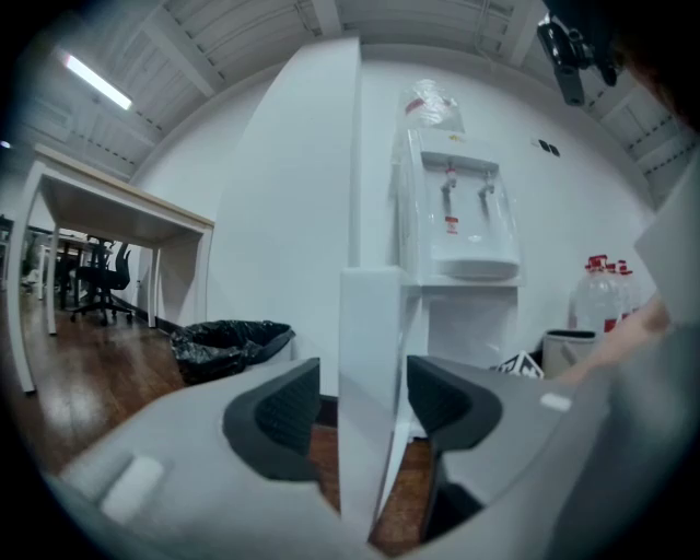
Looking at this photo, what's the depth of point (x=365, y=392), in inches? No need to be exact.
3 inches

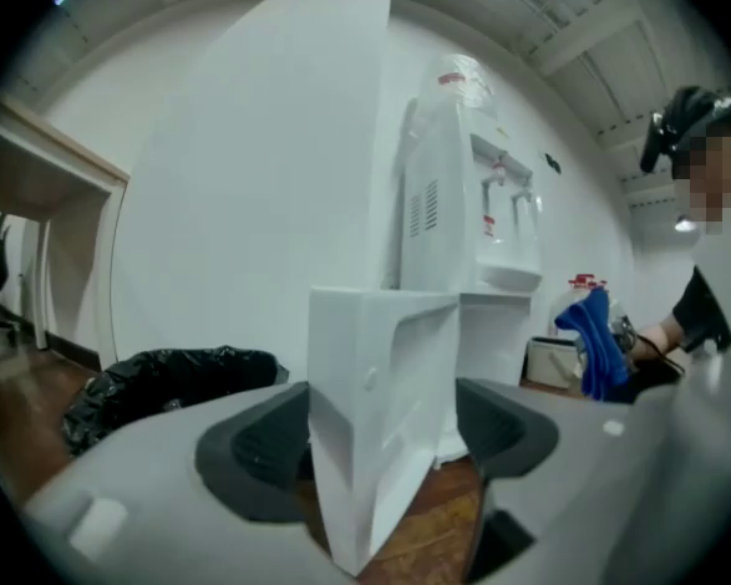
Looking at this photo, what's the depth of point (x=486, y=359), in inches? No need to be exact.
17 inches

